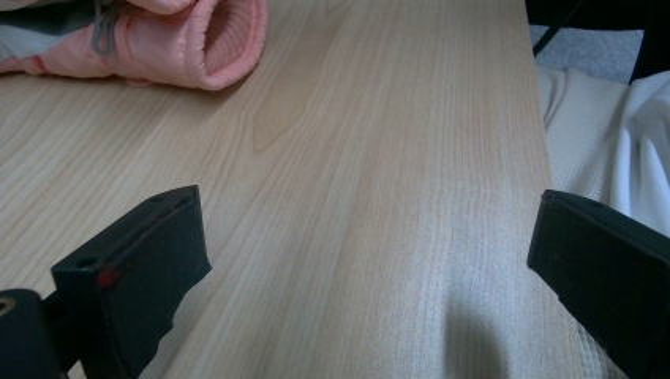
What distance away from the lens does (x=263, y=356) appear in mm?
103

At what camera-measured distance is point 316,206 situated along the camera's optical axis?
0.135 meters

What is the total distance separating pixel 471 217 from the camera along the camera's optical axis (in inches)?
5.21

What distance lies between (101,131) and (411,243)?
15.1 cm

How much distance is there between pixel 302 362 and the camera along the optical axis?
0.334 ft

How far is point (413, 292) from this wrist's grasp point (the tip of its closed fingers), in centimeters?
3.3

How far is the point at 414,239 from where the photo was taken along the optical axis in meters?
0.127

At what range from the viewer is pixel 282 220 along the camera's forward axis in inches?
5.18

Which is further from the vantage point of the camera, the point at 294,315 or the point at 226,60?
the point at 226,60

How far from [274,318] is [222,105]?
0.111 m

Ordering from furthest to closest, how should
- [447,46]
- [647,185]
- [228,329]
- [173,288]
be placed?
[447,46]
[647,185]
[228,329]
[173,288]

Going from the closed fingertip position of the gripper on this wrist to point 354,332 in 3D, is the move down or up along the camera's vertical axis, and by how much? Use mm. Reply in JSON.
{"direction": "down", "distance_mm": 38}

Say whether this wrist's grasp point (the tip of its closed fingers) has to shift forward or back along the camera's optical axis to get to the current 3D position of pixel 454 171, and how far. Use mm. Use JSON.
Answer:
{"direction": "forward", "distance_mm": 33}

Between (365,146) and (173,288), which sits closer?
(173,288)

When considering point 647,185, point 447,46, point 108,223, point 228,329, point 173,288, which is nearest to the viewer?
point 173,288

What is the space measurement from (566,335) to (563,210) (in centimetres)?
5.3

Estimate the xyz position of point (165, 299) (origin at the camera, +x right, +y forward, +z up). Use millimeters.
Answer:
(-36, 72, -23)

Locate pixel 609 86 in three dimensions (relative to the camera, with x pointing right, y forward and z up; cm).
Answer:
(17.7, 21.8, 6.6)

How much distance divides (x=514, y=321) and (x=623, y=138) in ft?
0.453

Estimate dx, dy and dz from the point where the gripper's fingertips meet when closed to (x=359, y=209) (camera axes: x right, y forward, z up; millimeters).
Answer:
(0, 22, -1)

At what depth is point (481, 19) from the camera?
8.74 inches

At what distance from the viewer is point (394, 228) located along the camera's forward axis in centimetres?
12.9

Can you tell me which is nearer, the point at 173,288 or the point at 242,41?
the point at 173,288

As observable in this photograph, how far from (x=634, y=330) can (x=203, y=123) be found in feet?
0.547

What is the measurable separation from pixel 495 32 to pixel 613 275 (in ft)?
0.625

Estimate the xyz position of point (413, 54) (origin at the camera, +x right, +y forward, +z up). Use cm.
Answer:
(4.6, 19.8, 7.8)

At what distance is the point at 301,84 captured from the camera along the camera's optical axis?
0.596 ft
